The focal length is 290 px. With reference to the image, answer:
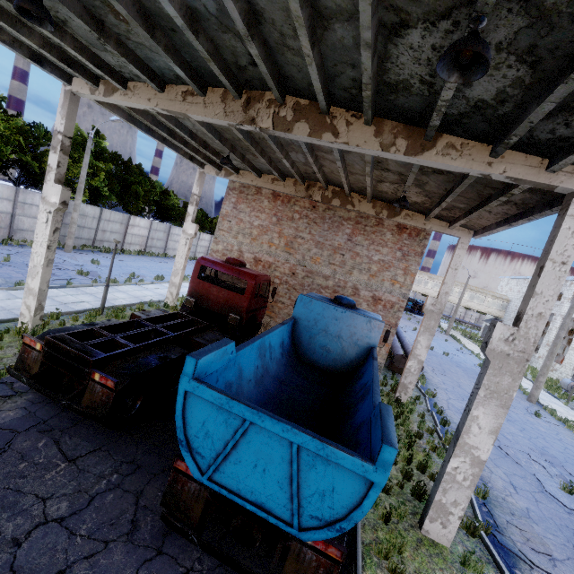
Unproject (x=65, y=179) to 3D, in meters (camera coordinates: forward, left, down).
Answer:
(24.33, 18.74, -9.09)

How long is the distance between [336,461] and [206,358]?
2.13m

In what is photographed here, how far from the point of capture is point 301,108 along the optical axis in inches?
259

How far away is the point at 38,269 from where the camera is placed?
9.12m

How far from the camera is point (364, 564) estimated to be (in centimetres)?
522

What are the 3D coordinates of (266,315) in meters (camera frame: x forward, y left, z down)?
(15.33, 1.08, 1.51)

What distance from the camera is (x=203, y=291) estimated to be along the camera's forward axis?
11.9 m

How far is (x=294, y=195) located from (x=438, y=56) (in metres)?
9.95

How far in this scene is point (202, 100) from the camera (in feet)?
23.9

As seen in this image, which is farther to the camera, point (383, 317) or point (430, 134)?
point (383, 317)

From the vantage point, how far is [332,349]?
8.97 meters

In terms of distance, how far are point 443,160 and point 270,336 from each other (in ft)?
17.6

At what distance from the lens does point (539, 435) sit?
548 inches

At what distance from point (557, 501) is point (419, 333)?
21.2ft

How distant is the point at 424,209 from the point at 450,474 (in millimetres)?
9350

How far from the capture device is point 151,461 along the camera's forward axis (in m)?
6.00

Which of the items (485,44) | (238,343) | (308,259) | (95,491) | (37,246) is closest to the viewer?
(485,44)

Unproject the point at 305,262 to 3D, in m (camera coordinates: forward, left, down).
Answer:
(14.62, -0.94, -1.26)

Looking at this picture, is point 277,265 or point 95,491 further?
point 277,265

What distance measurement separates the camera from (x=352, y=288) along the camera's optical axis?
14.0 m

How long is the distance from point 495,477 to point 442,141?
10338 mm

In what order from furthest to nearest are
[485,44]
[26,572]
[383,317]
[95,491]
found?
[383,317] > [95,491] > [26,572] > [485,44]
